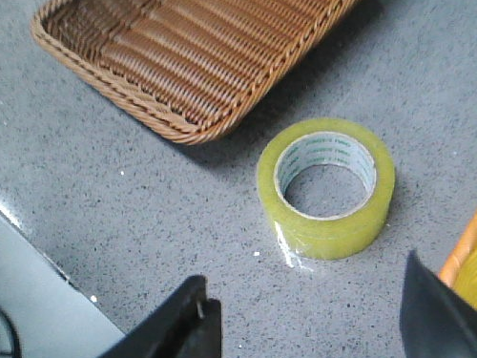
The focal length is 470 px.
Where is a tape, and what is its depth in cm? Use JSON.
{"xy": [321, 140], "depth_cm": 40.2}
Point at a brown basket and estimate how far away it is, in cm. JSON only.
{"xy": [183, 40], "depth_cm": 50.3}
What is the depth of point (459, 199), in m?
0.409
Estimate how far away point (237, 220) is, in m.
0.414
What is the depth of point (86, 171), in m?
0.448
